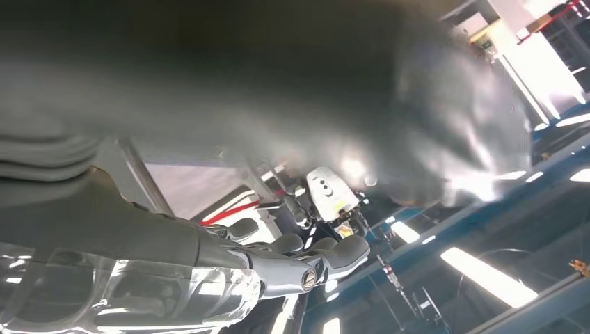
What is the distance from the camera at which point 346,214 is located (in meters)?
2.195
